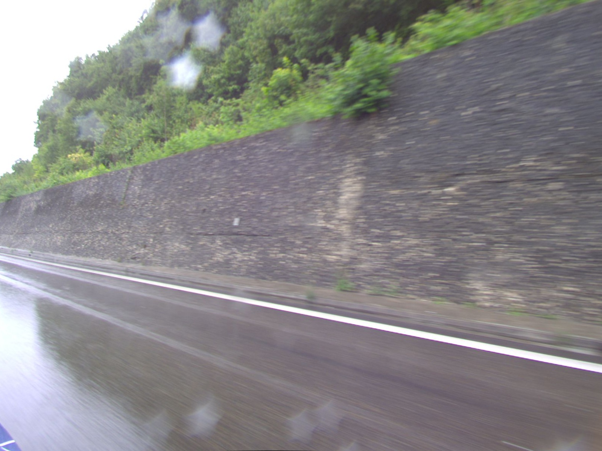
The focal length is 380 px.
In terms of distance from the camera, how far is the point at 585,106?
6.21 m

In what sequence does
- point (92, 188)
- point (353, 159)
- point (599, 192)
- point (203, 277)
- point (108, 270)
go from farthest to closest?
1. point (92, 188)
2. point (108, 270)
3. point (203, 277)
4. point (353, 159)
5. point (599, 192)

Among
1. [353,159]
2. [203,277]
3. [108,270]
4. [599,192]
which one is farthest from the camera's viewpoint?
[108,270]

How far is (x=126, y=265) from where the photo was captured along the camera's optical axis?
1389cm

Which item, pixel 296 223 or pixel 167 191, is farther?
pixel 167 191

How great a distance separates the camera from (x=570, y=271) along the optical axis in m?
5.72

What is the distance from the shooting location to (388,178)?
8.05 m

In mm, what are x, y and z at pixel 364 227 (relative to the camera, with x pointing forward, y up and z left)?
(8065, -32, -1333)

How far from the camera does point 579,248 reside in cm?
568

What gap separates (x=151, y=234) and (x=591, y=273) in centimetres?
1236

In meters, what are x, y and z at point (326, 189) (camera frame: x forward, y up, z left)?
(8.96, 0.84, -0.59)

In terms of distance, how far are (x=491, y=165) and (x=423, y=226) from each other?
1.52 meters

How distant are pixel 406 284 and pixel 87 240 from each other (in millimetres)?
15815

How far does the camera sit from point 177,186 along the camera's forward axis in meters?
13.4

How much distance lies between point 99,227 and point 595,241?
17.5 metres

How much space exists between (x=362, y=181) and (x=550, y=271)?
12.6 feet

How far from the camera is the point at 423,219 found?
7.33m

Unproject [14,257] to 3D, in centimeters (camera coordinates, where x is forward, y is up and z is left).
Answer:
(2016, -178, 1627)

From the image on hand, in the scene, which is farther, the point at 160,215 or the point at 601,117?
the point at 160,215

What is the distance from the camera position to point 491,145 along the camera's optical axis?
6.92 metres

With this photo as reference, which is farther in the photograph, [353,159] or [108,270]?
[108,270]

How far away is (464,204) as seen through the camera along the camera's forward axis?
695 cm

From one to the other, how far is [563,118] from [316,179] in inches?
191
